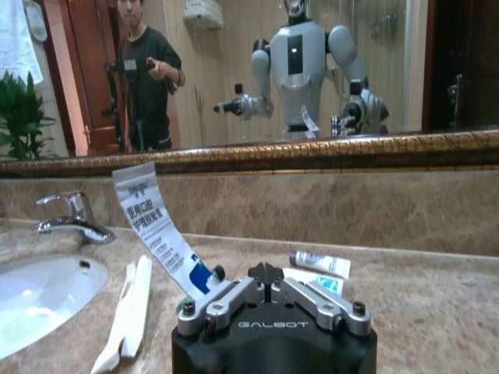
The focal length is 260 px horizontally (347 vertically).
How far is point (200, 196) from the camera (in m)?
0.664
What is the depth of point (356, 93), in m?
0.955
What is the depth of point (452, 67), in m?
1.285
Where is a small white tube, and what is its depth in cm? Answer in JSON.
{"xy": [337, 266], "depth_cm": 47.7}
